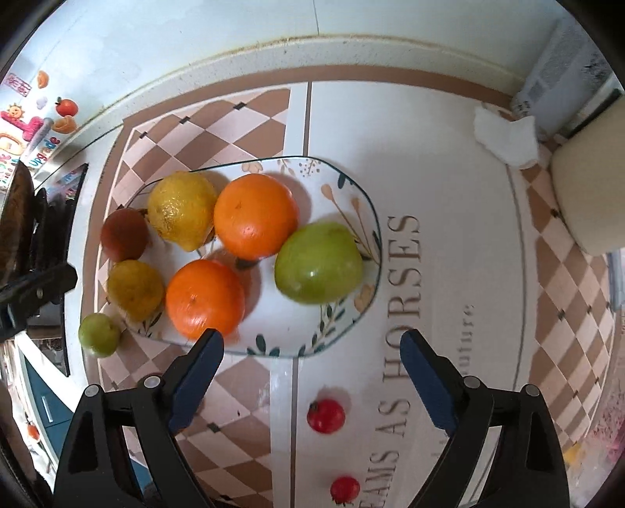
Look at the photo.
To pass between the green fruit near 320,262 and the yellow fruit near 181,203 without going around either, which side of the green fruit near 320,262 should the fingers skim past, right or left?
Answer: left
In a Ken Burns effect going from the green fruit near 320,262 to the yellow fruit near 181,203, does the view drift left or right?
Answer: left
